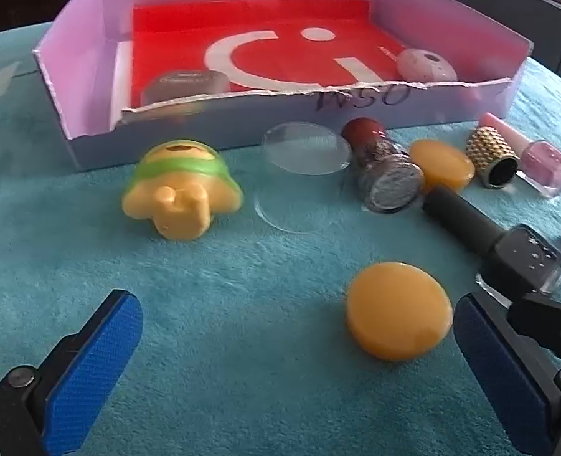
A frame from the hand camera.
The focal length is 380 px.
Operator: How much further from the camera does the spot at 286,103 appear to be than the spot at 129,407, in cm? Number only.
Robot: 6.9
Operator: camera-to-spot at 397,35 minus camera-to-spot at 339,297, in cm? Number only.
Robot: 21.4
Operator: How far away does the spot at 510,167 sit from the point where this was shot, in cm? Number only.
Robot: 18.7
Operator: Where along the depth axis is the spot at 187,113, counting from the camera, in cm? Number only.
Robot: 16.1
Operator: What's the range from the camera to the spot at 141,165, in cm? Number only.
Robot: 14.3
Operator: Taking depth into account, what's the distance between the spot at 187,113 and the spot at 286,103, in cm? Number only.
Robot: 4.7
Operator: Find the distance between the spot at 141,165 and the spot at 129,407. Give it in cm. Number only.
Robot: 9.0
